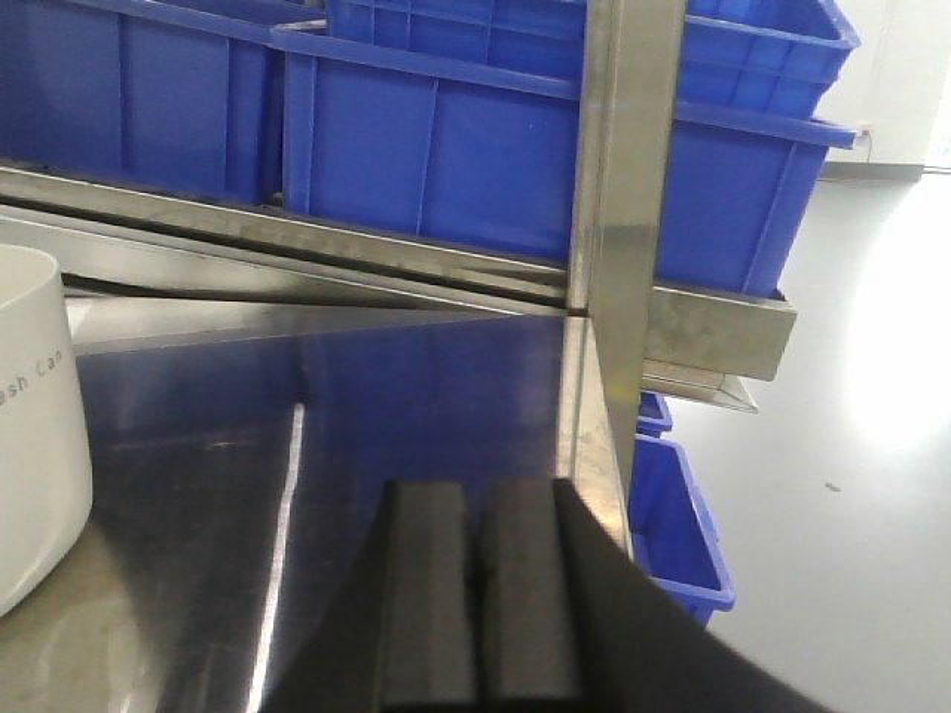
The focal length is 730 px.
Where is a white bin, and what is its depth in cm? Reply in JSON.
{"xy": [33, 447], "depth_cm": 26.8}
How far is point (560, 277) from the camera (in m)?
0.592
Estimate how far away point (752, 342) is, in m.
0.631
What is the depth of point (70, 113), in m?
0.666
